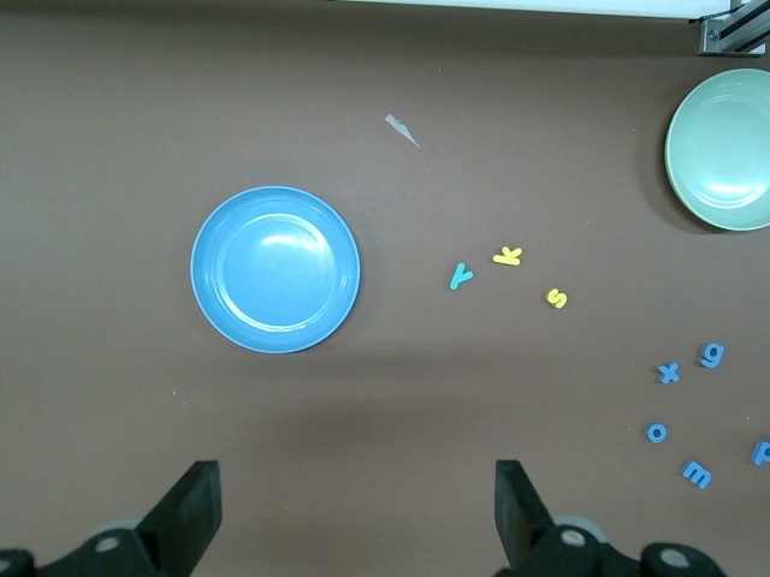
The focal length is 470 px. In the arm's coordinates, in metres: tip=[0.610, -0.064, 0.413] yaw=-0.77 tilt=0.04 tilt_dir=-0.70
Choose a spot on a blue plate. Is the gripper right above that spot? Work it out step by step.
Blue plate: pixel (273, 263)
Going straight down, the gripper lands at: (367, 315)
Gap right in the image ≈ -0.112 m
Gap up in the image ≈ 0.067 m
Image right, in the arm's axes = (cos(yaw), sin(yaw)) = (cos(-0.77), sin(-0.77)) = (0.718, -0.696)
Image up, in the arm's axes = (-sin(yaw), cos(yaw)) = (0.696, 0.718)
Move = gap right × image right + gap up × image up = -0.112 × (0.718, -0.696) + 0.067 × (0.696, 0.718) = (-0.034, 0.126) m
New position = tip + move = (0.610, -0.064) + (-0.034, 0.126) = (0.576, 0.062) m
Distance to move = √((-0.034)² + 0.126²) = 0.131 m
Lined up (within 0.02 m)? 0.131 ≥ 0.02, so no
